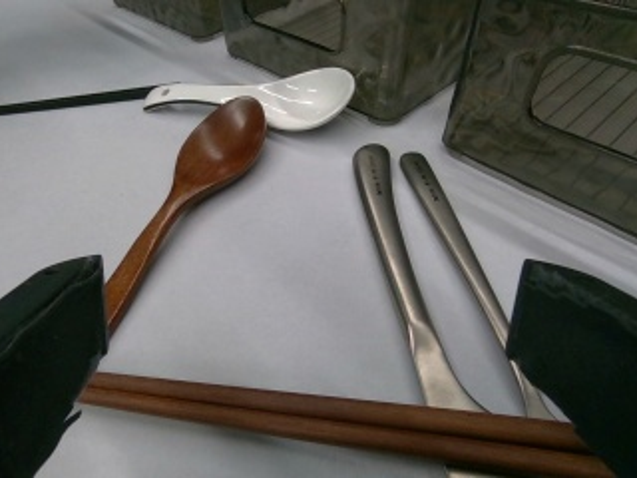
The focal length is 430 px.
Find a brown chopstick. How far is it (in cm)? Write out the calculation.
Location: (500, 443)
Opposite edges: (345, 445), (350, 402)
Span in pixels = √((350 − 345)² + (445 − 402)²) = 43 px
Actual span ≈ 1.2 cm
Distance from the camera = focal length × actual span / span in pixels = 430 × 1.2 / 43 = 12.0 cm
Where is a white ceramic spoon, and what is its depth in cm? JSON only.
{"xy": [305, 98], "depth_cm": 23.4}
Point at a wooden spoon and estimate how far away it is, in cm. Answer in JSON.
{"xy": [217, 156], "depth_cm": 21.0}
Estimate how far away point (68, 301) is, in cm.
7.5
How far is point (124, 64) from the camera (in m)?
0.323
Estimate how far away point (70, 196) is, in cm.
22.6
